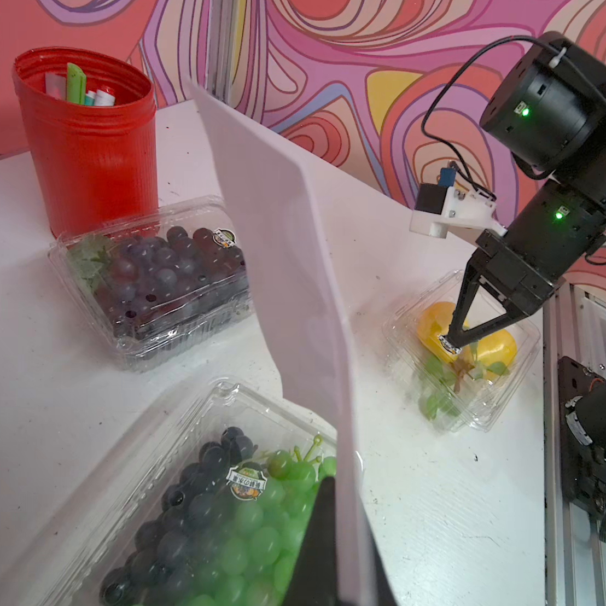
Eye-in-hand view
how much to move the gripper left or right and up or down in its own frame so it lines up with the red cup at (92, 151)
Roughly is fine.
The sideways and vertical offset from the gripper's axis to the red cup at (92, 151) is 21 centimetres left and 5 centimetres up.
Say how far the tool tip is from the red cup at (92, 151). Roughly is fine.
Measured at the fingertips, my distance to the red cup at (92, 151) is 35 centimetres.
